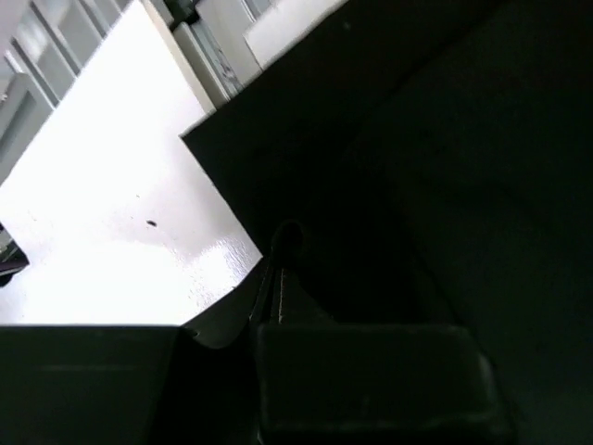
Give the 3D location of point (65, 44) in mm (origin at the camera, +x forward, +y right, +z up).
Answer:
(168, -105, 85)

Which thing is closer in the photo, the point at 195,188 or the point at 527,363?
the point at 527,363

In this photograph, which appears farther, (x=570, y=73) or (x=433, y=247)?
(x=433, y=247)

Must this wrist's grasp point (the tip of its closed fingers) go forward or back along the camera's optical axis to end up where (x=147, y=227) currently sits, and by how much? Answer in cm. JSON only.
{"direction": "forward", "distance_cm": 4.2}

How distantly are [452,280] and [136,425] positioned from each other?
120 millimetres

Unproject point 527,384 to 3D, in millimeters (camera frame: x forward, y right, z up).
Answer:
(130, 86, -57)

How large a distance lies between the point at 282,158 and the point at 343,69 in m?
0.037

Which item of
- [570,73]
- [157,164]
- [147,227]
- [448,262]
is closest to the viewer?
[570,73]

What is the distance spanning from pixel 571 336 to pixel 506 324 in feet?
0.062

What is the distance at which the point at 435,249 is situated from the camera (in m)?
0.126

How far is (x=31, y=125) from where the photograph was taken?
209mm

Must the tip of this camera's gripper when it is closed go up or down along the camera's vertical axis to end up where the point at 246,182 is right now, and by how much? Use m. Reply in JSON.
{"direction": "up", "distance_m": 0.034}

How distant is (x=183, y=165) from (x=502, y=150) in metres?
0.123

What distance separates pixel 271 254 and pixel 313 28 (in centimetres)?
8.0

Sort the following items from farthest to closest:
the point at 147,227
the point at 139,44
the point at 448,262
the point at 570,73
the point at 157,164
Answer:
1. the point at 147,227
2. the point at 157,164
3. the point at 139,44
4. the point at 448,262
5. the point at 570,73

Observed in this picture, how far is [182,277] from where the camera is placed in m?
0.195

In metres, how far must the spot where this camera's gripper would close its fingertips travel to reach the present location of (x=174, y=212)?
0.062

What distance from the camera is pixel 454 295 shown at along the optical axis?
12.9 centimetres

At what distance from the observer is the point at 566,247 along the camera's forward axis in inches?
4.31

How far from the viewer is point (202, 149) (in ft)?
0.466

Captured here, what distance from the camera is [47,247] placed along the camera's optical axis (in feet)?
0.830

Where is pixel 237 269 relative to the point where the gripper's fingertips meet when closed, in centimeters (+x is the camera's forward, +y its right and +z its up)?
(2.4, -1.9, -0.4)

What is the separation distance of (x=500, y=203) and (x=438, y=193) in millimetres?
18

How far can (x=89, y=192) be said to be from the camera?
0.666 feet

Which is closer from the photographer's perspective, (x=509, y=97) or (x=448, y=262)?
(x=509, y=97)

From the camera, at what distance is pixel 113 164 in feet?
0.602

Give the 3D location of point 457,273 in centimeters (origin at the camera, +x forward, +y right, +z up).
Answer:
(12.6, 5.8, -1.6)
